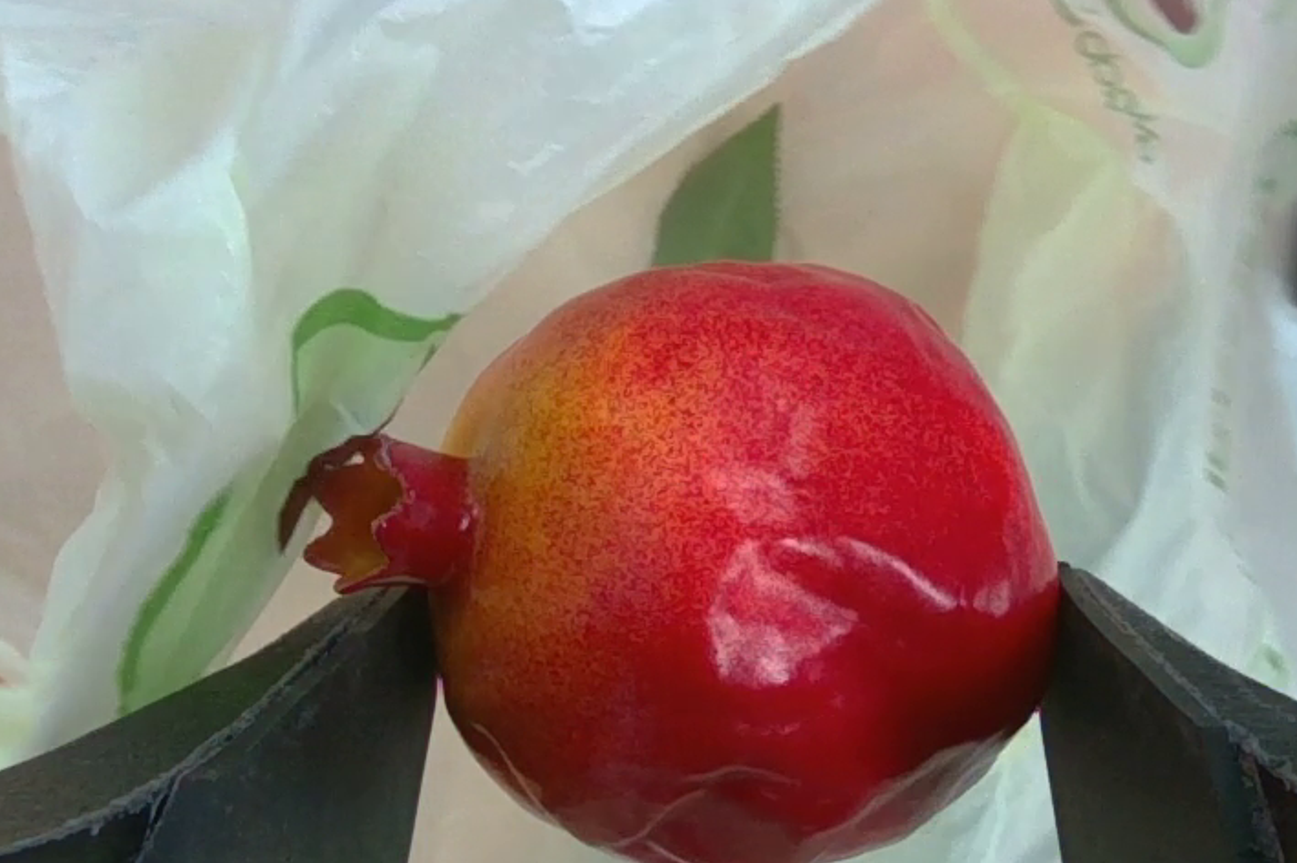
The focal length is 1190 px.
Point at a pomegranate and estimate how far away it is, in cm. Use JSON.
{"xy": [745, 562], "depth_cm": 10.6}
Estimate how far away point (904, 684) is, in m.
0.109
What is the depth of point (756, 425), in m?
0.110
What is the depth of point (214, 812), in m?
0.083
